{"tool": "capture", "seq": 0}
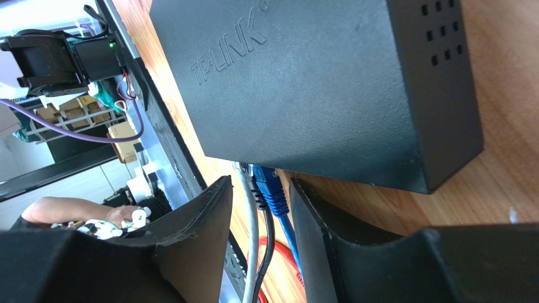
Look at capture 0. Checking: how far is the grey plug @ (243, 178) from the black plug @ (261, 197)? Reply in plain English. That's roughly 1.6 cm.
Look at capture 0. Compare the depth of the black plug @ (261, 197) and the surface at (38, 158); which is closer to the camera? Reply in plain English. It looks like the black plug @ (261, 197) is nearer.
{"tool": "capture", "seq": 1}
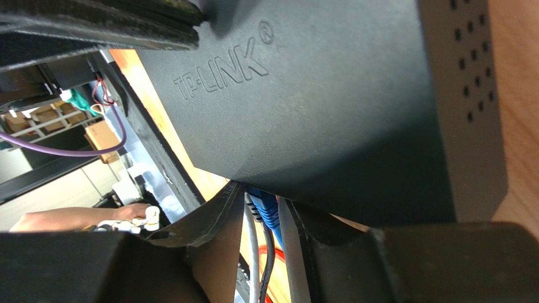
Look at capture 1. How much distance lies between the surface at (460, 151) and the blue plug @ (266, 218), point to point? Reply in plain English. The distance is about 10.4 cm.
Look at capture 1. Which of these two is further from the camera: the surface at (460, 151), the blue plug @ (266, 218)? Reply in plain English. I'd go with the blue plug @ (266, 218).
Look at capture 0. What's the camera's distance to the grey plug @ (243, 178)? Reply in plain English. Close to 16.6 cm.
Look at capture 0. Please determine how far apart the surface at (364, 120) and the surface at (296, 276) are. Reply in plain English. Best guess: 18.0 cm.
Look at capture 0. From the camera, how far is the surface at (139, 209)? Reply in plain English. I'd say 90.7 cm.
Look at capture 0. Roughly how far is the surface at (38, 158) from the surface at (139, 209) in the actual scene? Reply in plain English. Around 415.0 cm, point to point.
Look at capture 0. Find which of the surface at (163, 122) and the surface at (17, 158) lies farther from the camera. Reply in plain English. I'd go with the surface at (17, 158).
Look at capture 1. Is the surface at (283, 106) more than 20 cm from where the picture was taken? no
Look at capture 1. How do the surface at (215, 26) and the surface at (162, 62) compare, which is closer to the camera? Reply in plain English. It's the surface at (215, 26).
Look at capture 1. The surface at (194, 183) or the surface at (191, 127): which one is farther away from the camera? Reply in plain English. The surface at (194, 183) is deeper.
